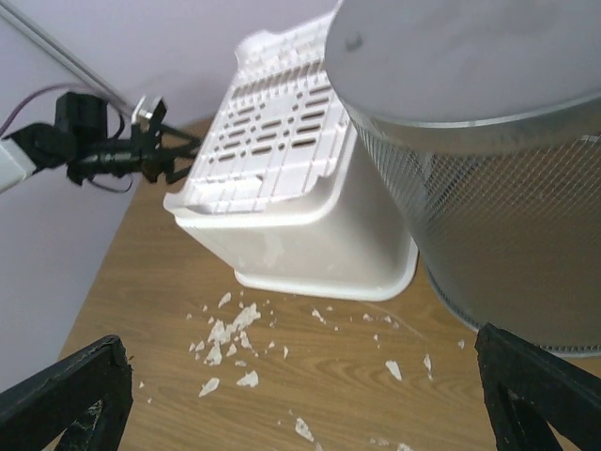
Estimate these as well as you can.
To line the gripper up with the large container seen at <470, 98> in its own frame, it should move 6.1 centimetres to the right and 5.5 centimetres up.
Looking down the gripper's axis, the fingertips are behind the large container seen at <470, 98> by 6.8 centimetres.
